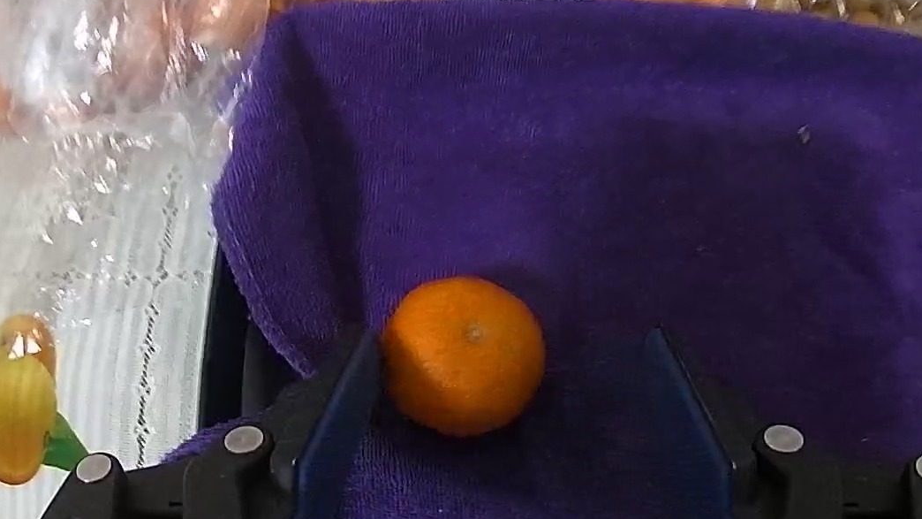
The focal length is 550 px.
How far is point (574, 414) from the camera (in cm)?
13.8
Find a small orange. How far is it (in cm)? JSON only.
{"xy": [465, 352], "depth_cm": 12.0}
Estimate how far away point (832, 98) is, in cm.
20.5
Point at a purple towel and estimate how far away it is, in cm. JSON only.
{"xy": [740, 180], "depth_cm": 18.5}
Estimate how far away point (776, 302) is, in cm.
16.0
